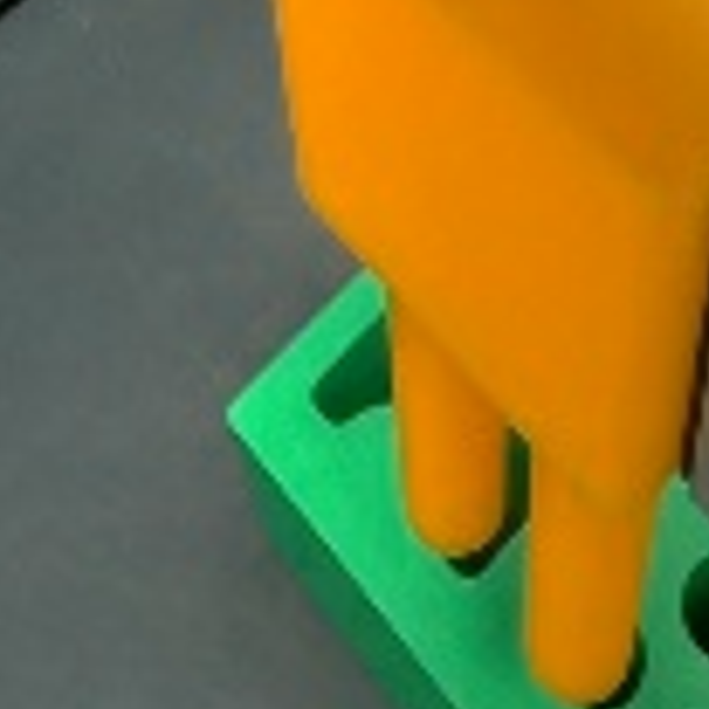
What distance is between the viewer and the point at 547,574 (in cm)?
17.2

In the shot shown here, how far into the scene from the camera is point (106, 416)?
13.91 inches

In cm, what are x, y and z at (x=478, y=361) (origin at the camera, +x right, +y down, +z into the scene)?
(1.7, 0.1, 14.9)

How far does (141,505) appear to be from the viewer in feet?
1.10

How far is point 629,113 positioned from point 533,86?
1.1 centimetres

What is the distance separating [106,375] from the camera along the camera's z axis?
36.1cm

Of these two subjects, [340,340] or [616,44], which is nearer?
[616,44]

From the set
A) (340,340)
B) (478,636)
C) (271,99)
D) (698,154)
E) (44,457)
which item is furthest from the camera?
(271,99)

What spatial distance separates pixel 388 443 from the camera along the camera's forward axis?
270 millimetres

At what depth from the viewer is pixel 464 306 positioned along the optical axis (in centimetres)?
14.5

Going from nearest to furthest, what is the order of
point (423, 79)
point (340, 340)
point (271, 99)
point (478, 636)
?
point (423, 79) → point (478, 636) → point (340, 340) → point (271, 99)

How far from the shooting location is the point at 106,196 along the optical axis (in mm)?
399

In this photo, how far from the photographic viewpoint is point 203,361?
358 millimetres

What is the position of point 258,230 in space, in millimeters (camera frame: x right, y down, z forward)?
(-32, -31, 380)

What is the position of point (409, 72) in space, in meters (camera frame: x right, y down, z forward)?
(0.007, -0.025, 0.131)

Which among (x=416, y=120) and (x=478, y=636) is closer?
(x=416, y=120)

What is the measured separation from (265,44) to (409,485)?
0.25 m

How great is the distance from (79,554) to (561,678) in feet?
0.61

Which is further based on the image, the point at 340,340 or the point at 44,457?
the point at 44,457

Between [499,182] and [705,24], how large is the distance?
0.03 m

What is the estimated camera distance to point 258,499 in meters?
0.30

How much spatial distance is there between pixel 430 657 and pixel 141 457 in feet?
0.44

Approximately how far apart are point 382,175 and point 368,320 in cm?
14.3
